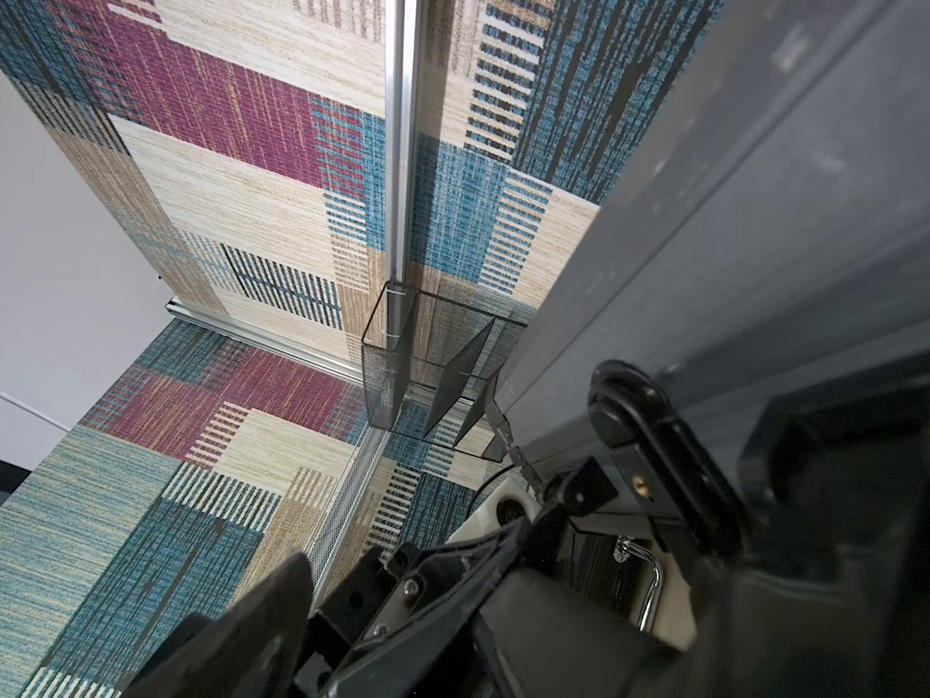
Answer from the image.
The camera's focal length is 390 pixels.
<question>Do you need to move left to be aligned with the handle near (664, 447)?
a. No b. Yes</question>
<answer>a</answer>
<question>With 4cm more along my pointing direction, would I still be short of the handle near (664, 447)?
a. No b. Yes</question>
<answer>a</answer>
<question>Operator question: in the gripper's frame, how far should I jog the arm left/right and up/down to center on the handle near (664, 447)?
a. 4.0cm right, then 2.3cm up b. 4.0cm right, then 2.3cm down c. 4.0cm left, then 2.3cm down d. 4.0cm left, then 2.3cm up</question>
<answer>a</answer>
